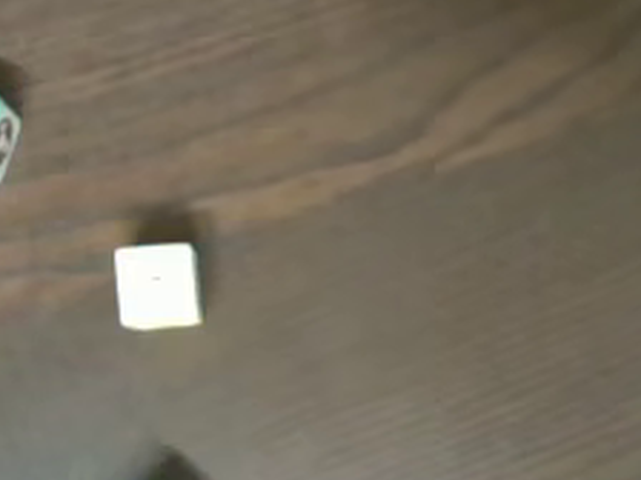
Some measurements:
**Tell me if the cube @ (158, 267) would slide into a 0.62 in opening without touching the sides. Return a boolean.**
false

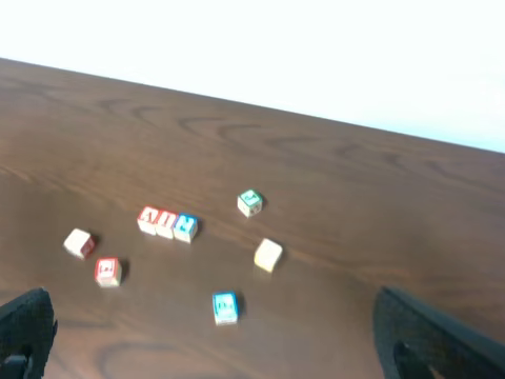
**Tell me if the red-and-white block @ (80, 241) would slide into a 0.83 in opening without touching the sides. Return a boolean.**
false

